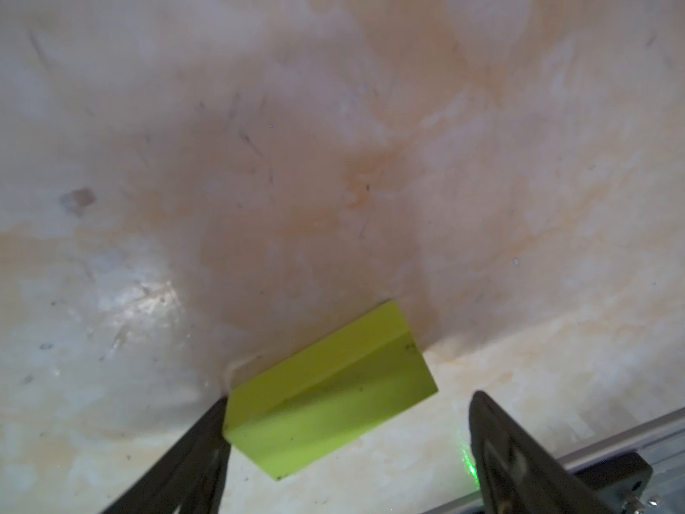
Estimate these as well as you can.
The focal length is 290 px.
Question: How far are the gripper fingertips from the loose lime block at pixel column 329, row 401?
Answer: 0.012 metres

